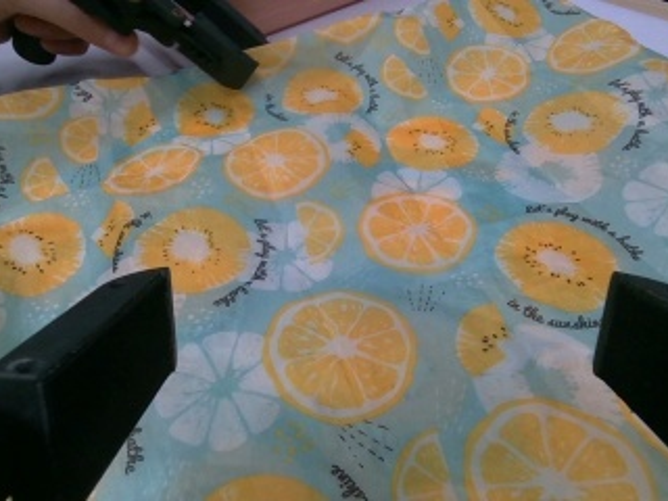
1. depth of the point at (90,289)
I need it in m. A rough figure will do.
0.19 metres.
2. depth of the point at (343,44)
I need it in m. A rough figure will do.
0.29 metres.
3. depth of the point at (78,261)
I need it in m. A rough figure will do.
0.20 metres.
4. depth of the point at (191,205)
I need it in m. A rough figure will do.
0.21 metres.
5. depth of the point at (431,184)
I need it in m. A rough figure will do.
0.22 metres.
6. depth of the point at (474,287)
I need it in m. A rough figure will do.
0.18 metres.
